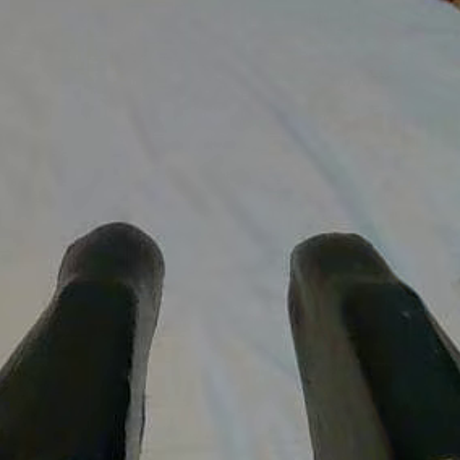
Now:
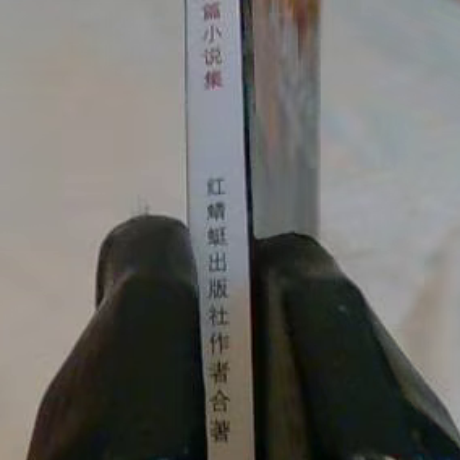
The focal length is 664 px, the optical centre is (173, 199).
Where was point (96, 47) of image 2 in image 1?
[68, 180]
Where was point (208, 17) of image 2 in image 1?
moved
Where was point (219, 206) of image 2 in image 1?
moved
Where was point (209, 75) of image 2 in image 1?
moved
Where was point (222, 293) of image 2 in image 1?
moved
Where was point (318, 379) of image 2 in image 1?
on the gripper
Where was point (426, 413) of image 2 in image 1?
on the gripper
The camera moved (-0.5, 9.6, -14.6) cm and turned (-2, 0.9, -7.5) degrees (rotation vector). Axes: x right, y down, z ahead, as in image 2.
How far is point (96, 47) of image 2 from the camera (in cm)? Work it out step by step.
Same point in image 1: (68, 180)
Lens distortion: small
With the camera's turn undone = (68, 180) rotated by (2, -0.9, 7.5) degrees = (62, 142)
Parallax in y = 142 - 47 = 95 px
Pixels from centre = 142 - 199 = -57 px
Depth = (focal length × move down - pixels from centre × move ahead) / parallax = (664 × 9.6 - (-57) × (-14.6)) / 95 = (6374.4 - 832.2) / 95 = 5542.2 / 95 = 58.3 cm
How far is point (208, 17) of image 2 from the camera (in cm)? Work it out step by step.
Same point in image 1: it moved, so can't triangulate
Depth ≈ 8.5 cm
